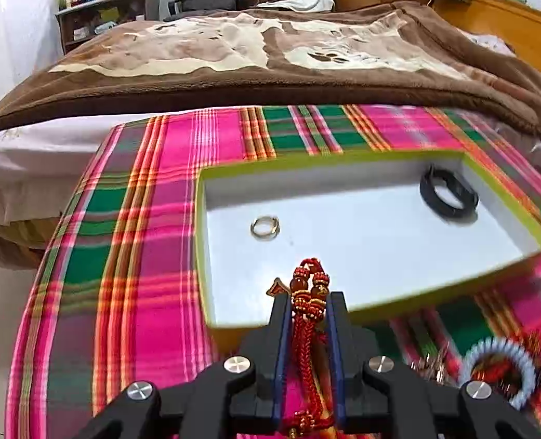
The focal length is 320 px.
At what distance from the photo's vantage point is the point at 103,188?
29.1 cm

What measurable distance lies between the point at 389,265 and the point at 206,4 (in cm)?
242.2

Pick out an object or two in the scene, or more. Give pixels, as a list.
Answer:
- brown blanket (260, 60)
- white beaded bracelet (504, 369)
- gold ring (265, 225)
- black band (448, 194)

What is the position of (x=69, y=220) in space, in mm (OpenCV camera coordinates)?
(-188, 0, 256)

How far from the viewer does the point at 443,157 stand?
29.7cm

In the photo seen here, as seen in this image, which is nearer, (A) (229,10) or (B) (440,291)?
(B) (440,291)

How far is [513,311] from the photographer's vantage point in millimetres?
188

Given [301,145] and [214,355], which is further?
[301,145]

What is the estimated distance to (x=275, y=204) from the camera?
0.27 metres

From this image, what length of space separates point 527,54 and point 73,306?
1.77 m

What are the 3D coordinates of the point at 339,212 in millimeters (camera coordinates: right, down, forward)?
(58, -6, 266)

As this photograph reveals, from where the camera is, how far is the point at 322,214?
0.869ft

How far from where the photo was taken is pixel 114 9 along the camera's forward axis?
1.80m

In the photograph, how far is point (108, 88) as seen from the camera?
519 millimetres

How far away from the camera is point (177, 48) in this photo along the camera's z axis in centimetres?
87.3

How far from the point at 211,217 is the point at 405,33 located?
1.54 metres

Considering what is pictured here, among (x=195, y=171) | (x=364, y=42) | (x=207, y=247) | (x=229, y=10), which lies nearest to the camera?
(x=207, y=247)
